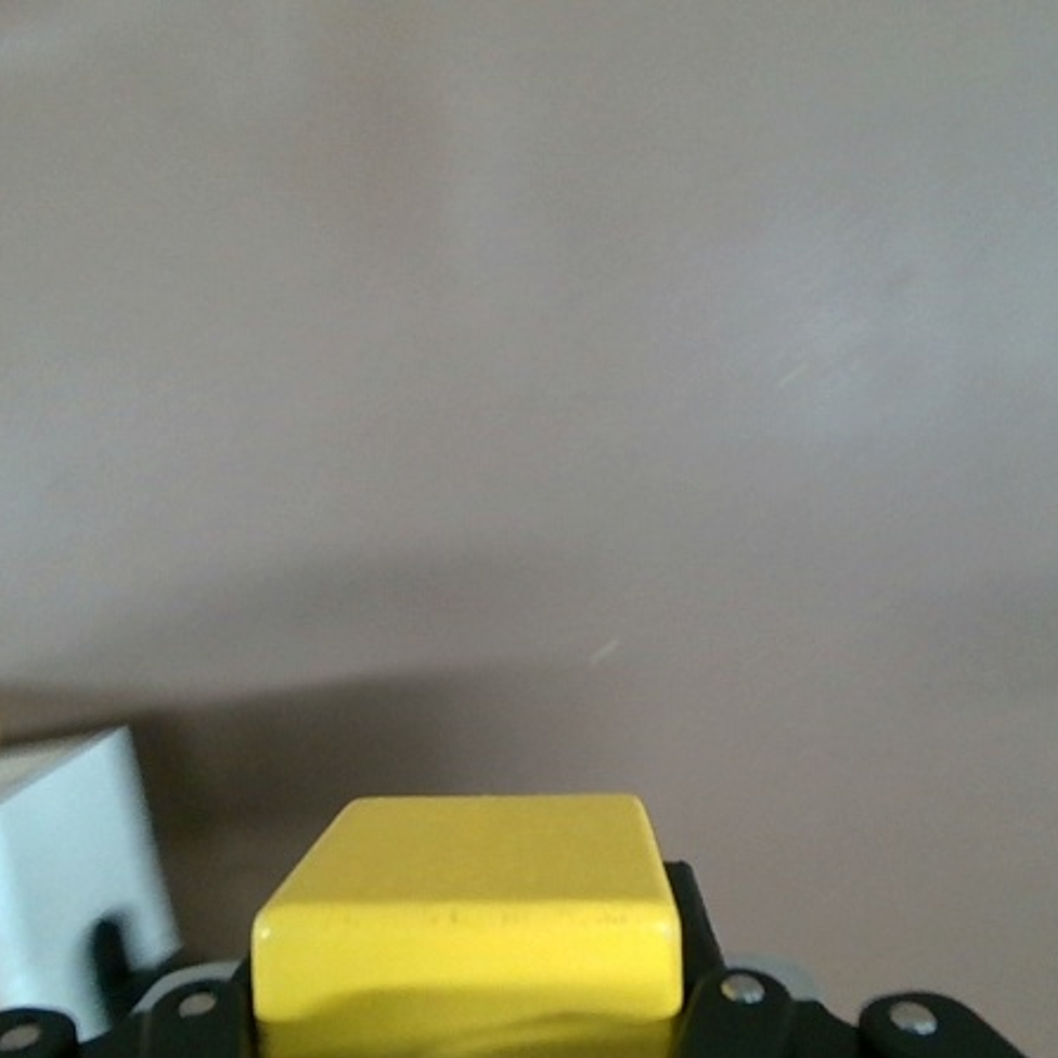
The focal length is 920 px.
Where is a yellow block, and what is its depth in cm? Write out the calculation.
Pixel: (467, 957)
Edge pixels: (254, 967), (678, 963)
Apparent span = √((678 - 254)² + (967 - 963)²) = 424 px
Actual span ≈ 5.0 cm
Distance from the camera = focal length · actual span / apparent span = 920 · 5.0 / 424 = 10.8 cm
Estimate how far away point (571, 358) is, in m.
0.421
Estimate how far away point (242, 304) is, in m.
0.425
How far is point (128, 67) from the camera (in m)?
0.414
